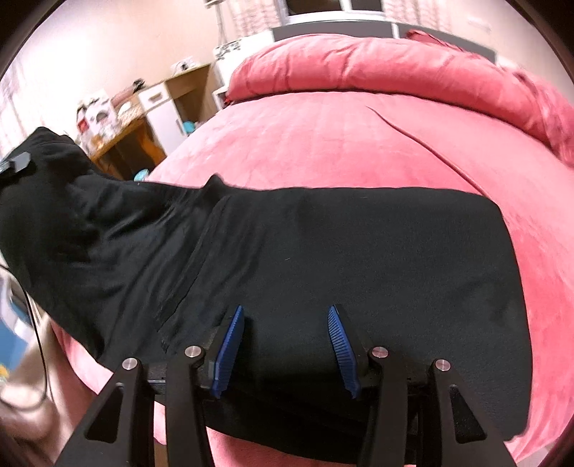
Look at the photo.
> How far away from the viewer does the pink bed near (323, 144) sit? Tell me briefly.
30.1 centimetres.
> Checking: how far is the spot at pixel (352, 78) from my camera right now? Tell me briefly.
About 47.2 centimetres from the camera.
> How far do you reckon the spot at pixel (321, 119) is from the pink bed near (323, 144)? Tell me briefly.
Just about 11.5 centimetres.
